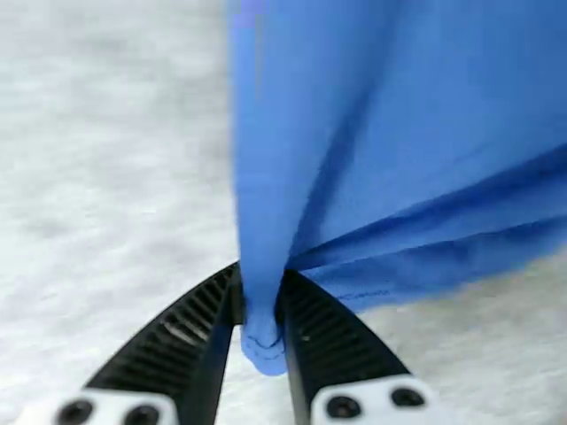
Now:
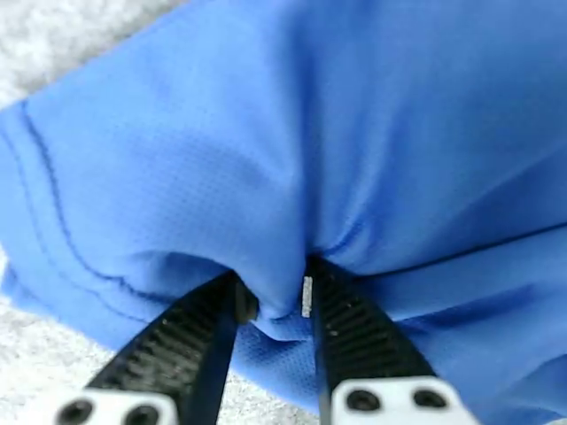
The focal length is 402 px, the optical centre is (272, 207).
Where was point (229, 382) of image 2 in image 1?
[244, 417]
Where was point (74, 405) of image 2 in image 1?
on the gripper
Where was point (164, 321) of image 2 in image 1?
on the gripper
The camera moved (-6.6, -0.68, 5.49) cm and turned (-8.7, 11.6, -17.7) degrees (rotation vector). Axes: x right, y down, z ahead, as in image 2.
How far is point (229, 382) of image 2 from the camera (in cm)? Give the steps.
Same point in image 1: (244, 417)
Lens distortion: small
Without the rotation = (244, 417) rotated by (8.7, -11.6, 17.7) degrees = (112, 323)
Disparity in x = 112 - 229 = -117 px
Pixels from centre = 112 - 272 = -160 px
Depth = (focal length * move right - pixels from centre * move ahead) / disparity = (402 * (-6.6) - (-160) * 5.49) / (-117) = (-2653.2 - (-878.4)) / (-117) = -1774.8 / (-117) = 15.2 cm
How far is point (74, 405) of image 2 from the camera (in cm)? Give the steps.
Same point in image 1: it moves with the camera, so can't triangulate
Estimated depth: about 7.3 cm
